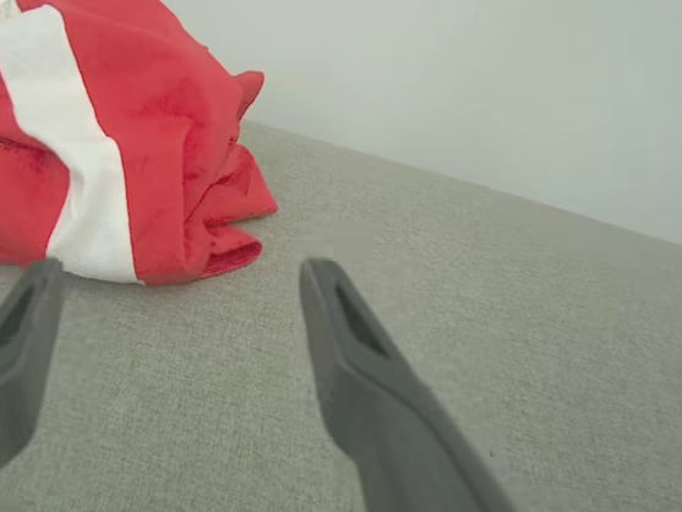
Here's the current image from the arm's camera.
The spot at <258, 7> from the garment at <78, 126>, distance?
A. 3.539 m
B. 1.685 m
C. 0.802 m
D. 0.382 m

D

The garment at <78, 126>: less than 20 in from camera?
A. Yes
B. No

A

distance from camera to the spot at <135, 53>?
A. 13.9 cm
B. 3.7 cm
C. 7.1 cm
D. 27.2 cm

D

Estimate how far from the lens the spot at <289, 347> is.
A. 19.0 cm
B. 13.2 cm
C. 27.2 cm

C

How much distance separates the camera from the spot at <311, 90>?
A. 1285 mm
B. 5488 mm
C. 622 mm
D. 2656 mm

C

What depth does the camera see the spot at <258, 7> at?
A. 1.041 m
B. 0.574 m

B

